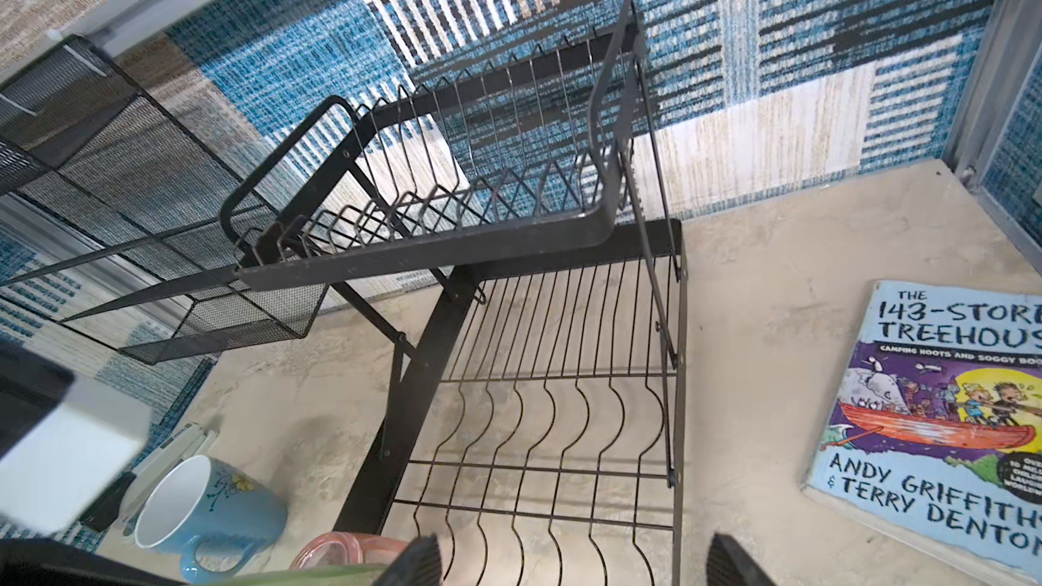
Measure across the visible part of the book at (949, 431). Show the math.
Real size ≈ 19.8 cm
Edges: (938, 557), (963, 288)
Size in pixels = sqrt((963 - 938)^2 + (557 - 288)^2) = 270 px
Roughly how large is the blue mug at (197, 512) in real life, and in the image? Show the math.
Real size ≈ 11.8 cm
Edges: (158, 484), (254, 554)
Size in pixels = sqrt((254 - 158)^2 + (554 - 484)^2) = 119 px
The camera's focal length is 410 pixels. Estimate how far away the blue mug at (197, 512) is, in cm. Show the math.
Depth = focal length * real size / size in pixels = 410 * 11.8 / 119 = 40.7 cm
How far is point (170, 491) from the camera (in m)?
0.42
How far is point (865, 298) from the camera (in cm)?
38.1
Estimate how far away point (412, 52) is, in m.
0.43
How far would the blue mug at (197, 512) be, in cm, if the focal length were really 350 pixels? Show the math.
Depth = focal length * real size / size in pixels = 350 * 11.8 / 119 = 34.7 cm
